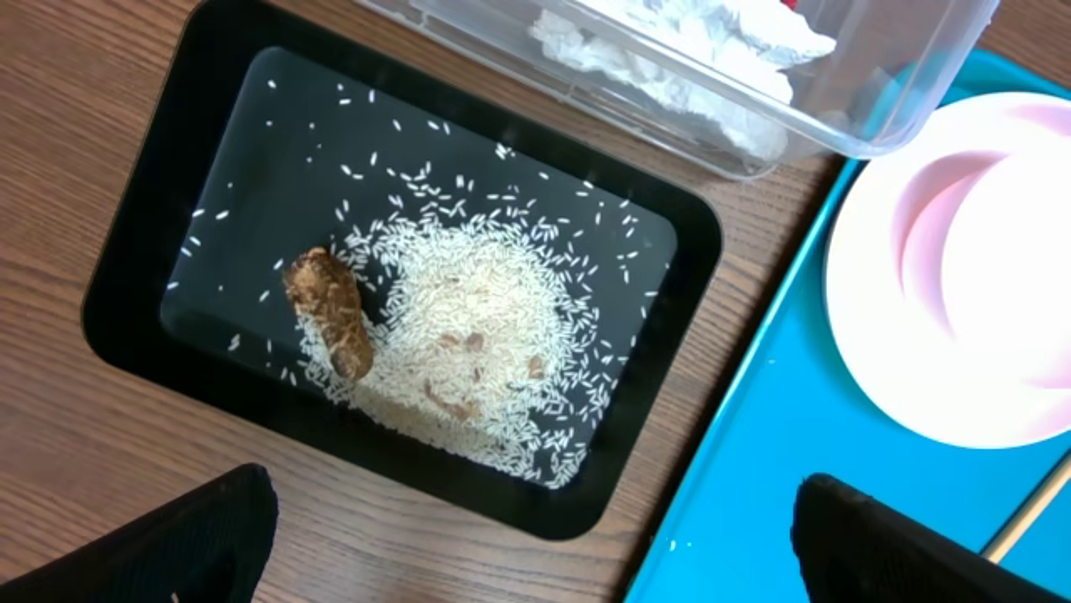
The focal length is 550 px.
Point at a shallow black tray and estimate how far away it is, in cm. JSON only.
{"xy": [251, 168], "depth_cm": 28.6}
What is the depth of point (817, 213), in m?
0.289
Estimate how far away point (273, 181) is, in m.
0.287
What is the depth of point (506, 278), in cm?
29.3
